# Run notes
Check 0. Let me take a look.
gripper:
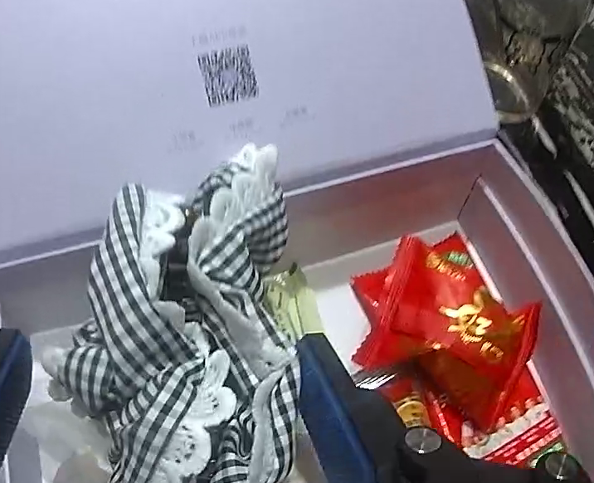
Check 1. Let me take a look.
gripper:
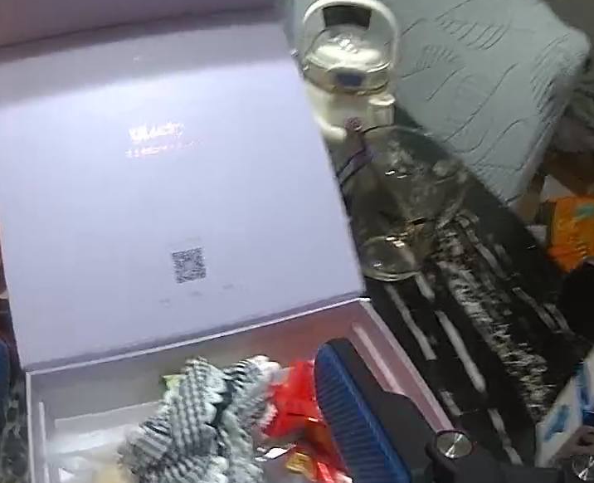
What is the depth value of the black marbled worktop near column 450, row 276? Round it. 0.45 m from the camera.
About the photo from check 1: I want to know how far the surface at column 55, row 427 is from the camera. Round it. The camera is 0.29 m from the surface at column 55, row 427.
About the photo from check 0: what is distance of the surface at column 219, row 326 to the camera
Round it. Its depth is about 0.12 m.
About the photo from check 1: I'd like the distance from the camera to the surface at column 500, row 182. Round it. About 0.59 m.
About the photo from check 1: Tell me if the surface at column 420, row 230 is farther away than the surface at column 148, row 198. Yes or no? Yes.
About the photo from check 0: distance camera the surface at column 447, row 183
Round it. It's 0.22 m away.
